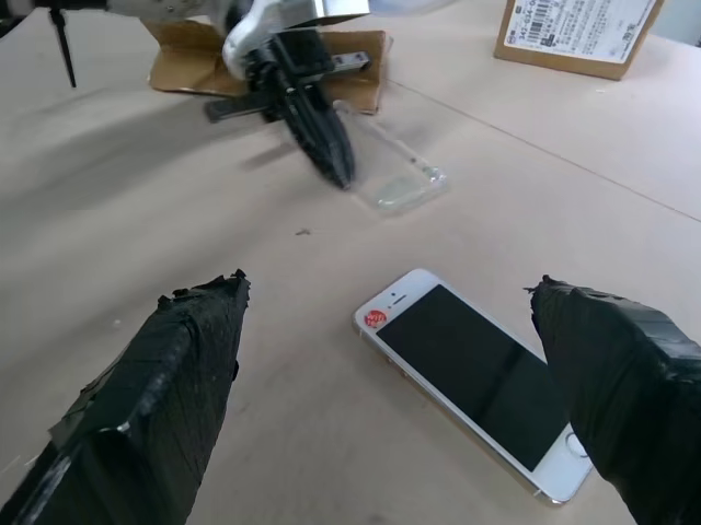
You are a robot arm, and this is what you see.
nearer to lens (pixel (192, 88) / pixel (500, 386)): pixel (500, 386)
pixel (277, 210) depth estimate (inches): 11
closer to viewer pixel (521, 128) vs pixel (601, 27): pixel (521, 128)
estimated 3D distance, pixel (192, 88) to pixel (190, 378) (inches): 15
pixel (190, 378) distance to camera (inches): 3
